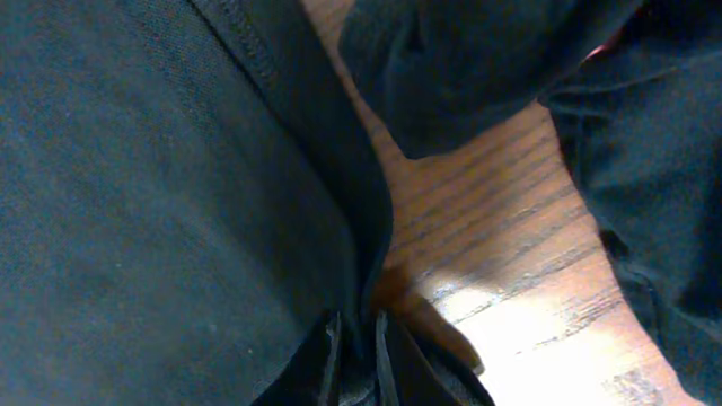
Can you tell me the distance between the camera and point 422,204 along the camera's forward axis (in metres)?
0.103

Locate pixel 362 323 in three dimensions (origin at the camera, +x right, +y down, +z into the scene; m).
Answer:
(0.001, 0.035, 0.106)

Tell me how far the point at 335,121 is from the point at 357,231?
32 millimetres

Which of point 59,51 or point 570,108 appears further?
point 59,51

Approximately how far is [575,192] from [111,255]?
0.143 m

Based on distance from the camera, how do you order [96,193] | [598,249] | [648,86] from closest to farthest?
[648,86] < [598,249] < [96,193]

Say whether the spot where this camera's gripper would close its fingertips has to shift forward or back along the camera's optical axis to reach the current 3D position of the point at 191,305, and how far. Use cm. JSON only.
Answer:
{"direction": "forward", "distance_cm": 2.5}

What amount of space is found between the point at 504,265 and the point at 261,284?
0.239ft

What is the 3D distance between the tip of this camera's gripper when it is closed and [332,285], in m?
0.019

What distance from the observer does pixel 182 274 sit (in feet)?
0.388

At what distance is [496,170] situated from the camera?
0.321 ft

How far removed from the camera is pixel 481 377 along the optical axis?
10.9 cm

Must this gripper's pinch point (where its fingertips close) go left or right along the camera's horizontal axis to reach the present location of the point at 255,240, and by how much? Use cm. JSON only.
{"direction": "left", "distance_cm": 3.1}

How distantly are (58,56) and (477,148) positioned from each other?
128 millimetres

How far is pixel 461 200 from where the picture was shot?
10.1cm

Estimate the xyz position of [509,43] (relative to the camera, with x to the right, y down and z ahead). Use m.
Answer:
(0.026, -0.027, 0.062)

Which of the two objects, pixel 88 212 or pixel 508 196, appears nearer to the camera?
pixel 508 196

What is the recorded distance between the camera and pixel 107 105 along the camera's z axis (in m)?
0.112

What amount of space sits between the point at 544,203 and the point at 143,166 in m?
0.118

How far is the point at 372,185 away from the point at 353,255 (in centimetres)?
2.1

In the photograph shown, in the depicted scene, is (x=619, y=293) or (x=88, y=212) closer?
(x=619, y=293)

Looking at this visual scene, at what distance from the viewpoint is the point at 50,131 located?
11.6 cm

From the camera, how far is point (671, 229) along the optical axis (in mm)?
78

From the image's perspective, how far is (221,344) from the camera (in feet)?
0.395

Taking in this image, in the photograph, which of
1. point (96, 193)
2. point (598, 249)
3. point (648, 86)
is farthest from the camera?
point (96, 193)

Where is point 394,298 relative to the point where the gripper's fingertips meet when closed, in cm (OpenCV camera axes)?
(1.1, -0.6, 1.4)

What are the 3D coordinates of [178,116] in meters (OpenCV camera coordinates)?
(-0.054, -0.025, 0.109)
